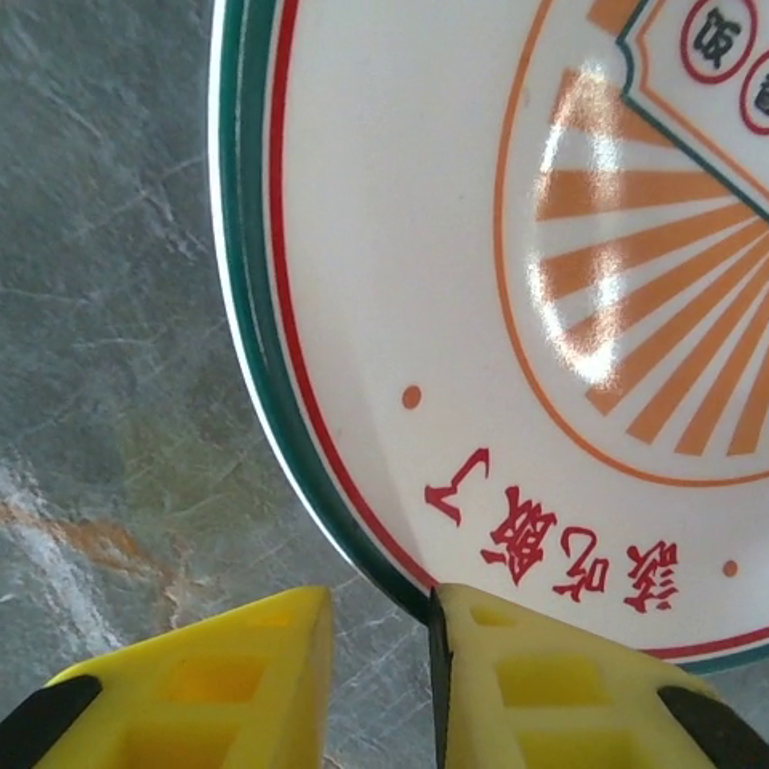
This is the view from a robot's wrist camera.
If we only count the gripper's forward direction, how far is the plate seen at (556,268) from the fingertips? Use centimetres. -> Something like 1.4 cm.
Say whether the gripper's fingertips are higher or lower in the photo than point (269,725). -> The gripper's fingertips are higher in the photo.
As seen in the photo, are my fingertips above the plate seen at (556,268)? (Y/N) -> N.
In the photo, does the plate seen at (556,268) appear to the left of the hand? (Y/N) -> N
